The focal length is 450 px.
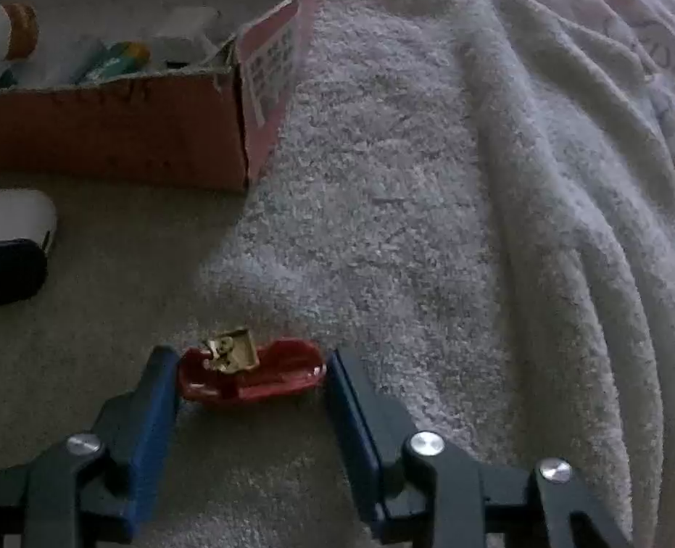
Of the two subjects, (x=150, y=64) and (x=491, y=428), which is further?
(x=150, y=64)

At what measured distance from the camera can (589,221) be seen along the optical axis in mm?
140

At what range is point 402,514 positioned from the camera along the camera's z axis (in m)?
0.069

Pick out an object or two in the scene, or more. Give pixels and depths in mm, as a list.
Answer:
- grey towel (413, 222): 157 mm

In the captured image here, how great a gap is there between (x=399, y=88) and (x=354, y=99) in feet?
0.080

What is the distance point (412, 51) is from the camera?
0.690 ft

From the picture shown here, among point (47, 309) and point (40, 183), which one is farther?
point (40, 183)

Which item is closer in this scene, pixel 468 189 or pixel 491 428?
pixel 491 428

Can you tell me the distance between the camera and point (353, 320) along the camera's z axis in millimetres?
137

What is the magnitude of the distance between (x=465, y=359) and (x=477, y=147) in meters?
0.093

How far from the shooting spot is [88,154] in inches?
5.69

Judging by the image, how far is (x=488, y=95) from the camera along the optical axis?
0.184 metres

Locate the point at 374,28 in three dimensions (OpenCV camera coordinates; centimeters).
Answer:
(2.6, -13.4, 22.0)

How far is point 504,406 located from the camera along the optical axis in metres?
0.126

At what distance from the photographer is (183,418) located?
0.119 meters

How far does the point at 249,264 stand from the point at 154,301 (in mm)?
34

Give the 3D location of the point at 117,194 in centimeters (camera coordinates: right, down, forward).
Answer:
(-8.5, -3.1, 15.6)

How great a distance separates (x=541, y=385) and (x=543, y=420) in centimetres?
1.1
